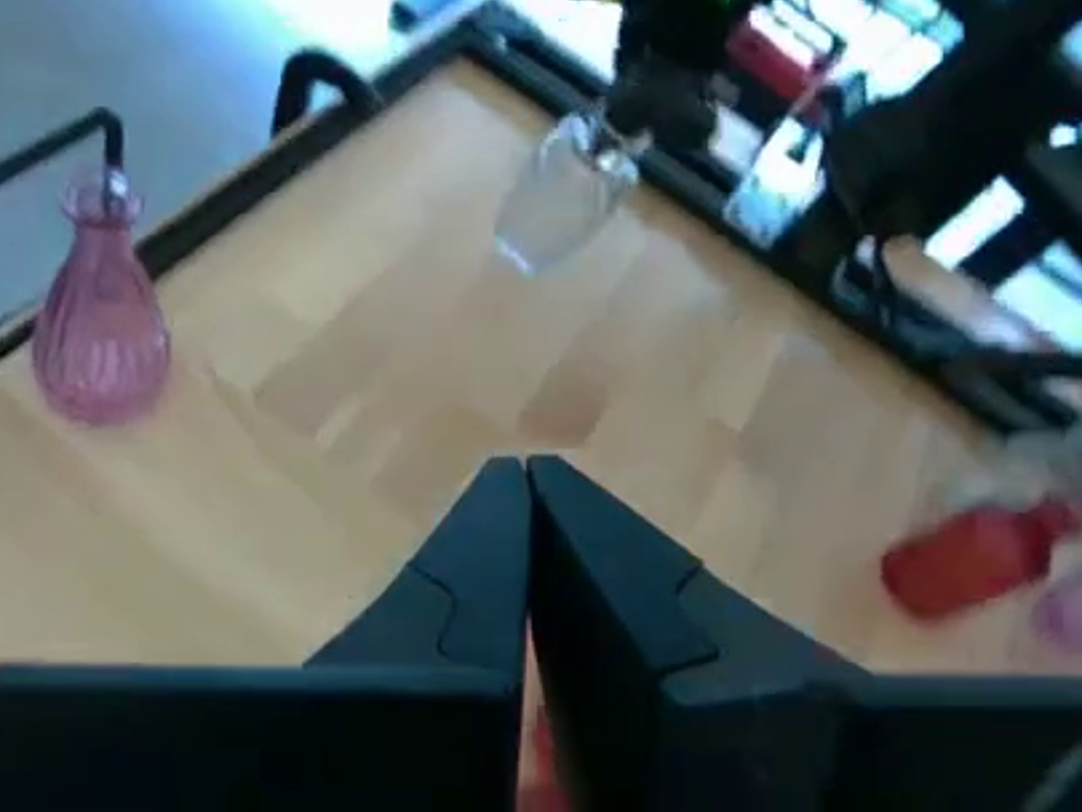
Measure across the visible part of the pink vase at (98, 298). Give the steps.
Real size ≈ 5.0 cm
Opposite edges: (43, 310), (150, 287)
Size in pixels = √((150 - 43)² + (310 - 287)²) = 109 px
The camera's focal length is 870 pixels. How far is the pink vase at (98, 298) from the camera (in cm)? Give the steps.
Depth = focal length × real size / size in pixels = 870 × 5.0 / 109 = 39.9 cm
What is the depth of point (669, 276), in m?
0.719
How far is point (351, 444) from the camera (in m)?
0.544
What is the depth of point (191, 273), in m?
0.577
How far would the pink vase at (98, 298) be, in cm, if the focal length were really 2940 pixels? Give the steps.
Depth = focal length × real size / size in pixels = 2940 × 5.0 / 109 = 134.9 cm
